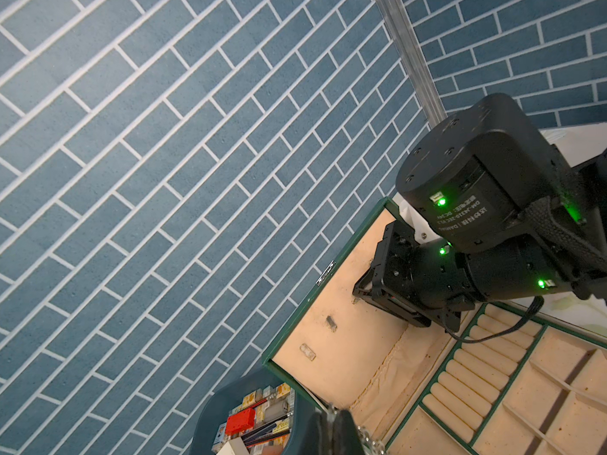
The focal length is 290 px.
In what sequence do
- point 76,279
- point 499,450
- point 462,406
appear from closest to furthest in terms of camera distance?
point 499,450 < point 462,406 < point 76,279

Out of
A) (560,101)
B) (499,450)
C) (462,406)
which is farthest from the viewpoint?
(560,101)

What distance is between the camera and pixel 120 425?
51.4 cm

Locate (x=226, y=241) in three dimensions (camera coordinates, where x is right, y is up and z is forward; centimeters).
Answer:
(-14.4, -2.8, 57.3)

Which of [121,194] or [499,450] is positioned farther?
[121,194]

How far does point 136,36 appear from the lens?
1.550 ft

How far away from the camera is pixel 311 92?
60.6cm

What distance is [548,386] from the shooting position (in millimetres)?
248

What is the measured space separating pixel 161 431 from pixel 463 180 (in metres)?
0.662

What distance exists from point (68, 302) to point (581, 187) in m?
0.612

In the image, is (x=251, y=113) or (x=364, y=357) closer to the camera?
(x=364, y=357)

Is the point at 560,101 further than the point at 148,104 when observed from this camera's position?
Yes

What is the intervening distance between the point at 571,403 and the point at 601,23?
515 millimetres

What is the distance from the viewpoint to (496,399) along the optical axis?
0.858 feet

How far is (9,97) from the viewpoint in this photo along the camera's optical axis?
42.3 cm

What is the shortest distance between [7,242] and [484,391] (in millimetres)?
623

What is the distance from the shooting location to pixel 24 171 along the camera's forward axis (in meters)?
0.436

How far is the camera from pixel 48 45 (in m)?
0.434

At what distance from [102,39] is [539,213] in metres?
0.562

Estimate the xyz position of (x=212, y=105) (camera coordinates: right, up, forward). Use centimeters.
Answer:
(-15.3, 19.2, 52.9)

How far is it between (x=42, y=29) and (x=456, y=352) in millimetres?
648

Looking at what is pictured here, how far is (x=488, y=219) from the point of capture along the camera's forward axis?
0.133 metres

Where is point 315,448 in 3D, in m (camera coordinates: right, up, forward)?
(0.003, -0.054, 0.071)
